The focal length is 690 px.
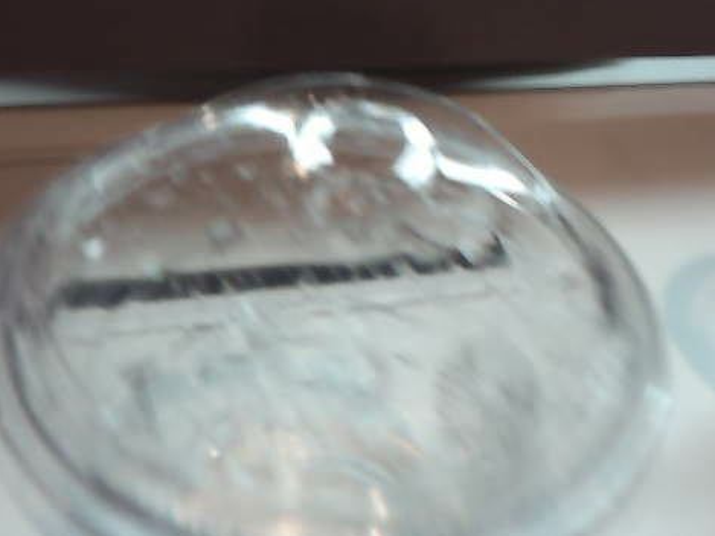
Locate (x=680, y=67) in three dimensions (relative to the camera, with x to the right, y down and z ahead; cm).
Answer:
(20.0, -12.4, 43.1)

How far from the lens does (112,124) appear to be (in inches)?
13.37

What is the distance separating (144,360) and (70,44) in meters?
0.174

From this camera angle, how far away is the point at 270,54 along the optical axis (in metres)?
0.351

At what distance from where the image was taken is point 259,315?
248 millimetres

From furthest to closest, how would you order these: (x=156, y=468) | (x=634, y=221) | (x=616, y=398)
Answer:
(x=634, y=221) → (x=616, y=398) → (x=156, y=468)

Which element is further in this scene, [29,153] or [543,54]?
[543,54]

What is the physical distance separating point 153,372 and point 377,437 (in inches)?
2.98

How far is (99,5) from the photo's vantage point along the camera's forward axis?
318 millimetres

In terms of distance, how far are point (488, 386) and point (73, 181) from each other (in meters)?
0.193

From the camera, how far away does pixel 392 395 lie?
8.90 inches

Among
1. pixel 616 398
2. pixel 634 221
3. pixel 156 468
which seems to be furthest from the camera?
pixel 634 221

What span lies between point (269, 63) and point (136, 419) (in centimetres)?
20.7

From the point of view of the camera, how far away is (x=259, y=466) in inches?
7.93

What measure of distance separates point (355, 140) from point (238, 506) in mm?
194

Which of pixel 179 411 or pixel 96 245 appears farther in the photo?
pixel 96 245

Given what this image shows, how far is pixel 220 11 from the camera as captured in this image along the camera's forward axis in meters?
0.332

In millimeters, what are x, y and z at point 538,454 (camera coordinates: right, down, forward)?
(57, 58, 212)

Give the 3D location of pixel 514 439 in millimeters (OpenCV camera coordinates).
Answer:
(50, 54, 216)

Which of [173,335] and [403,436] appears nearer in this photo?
[403,436]

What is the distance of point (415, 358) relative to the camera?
239 millimetres

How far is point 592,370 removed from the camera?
9.50 inches
